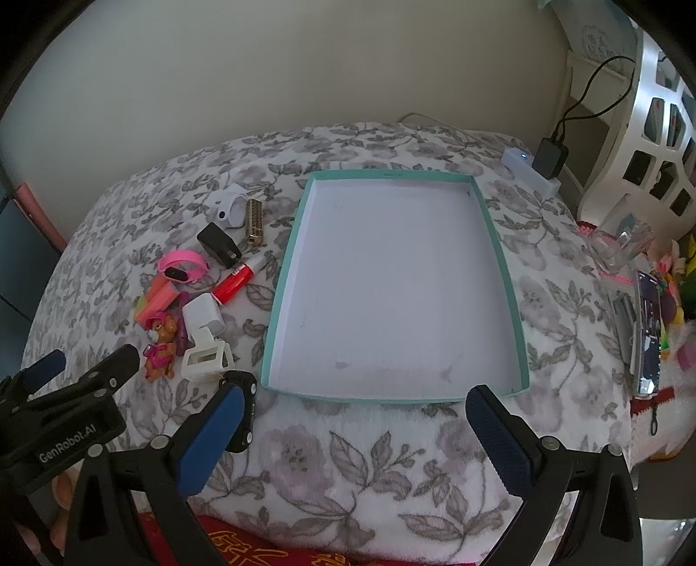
ok so pixel 186,259 and pixel 319,219, which one is further away from the camera in this shot Answer: Pixel 319,219
Which of these is closer to the viewer: pixel 242,168 or pixel 264,306? Answer: Pixel 264,306
Distance between pixel 168,203 and pixel 215,259 please Answer: 256 mm
depth of pixel 215,259 relative to pixel 543,440, how much more Answer: 260 mm
Compute the depth of pixel 168,203 in camera coordinates. Answer: 418 mm
